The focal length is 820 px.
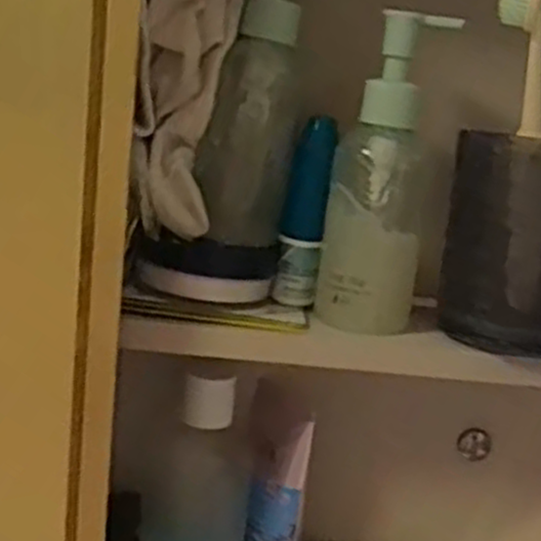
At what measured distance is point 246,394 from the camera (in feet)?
1.559

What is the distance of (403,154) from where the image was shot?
389mm

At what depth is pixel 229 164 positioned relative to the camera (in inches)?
15.98

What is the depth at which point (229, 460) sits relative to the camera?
451 mm

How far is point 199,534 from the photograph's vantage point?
457 millimetres

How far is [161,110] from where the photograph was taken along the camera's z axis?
395 mm

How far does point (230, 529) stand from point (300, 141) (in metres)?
0.216

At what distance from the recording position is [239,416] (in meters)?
0.467

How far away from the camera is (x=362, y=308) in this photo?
396 mm

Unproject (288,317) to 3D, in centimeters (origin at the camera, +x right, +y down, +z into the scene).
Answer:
(0.9, 2.3, 40.0)

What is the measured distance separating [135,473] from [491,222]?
0.782ft

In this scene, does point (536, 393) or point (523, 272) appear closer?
point (523, 272)

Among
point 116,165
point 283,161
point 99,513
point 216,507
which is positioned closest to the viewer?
point 116,165

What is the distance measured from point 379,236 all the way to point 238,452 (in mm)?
148

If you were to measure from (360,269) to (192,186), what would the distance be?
89 mm

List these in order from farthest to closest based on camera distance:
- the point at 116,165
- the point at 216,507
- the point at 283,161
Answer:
the point at 216,507 > the point at 283,161 > the point at 116,165

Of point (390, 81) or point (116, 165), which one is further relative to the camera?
point (390, 81)

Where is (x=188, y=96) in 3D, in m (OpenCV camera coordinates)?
(-0.039, -0.082, 0.395)

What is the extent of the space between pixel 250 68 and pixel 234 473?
21.5 cm

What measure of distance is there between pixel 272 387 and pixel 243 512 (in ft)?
0.240

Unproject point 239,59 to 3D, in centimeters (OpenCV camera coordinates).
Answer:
(-1.5, -10.1, 40.0)

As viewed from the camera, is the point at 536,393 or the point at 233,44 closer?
the point at 233,44

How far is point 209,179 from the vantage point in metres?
0.408
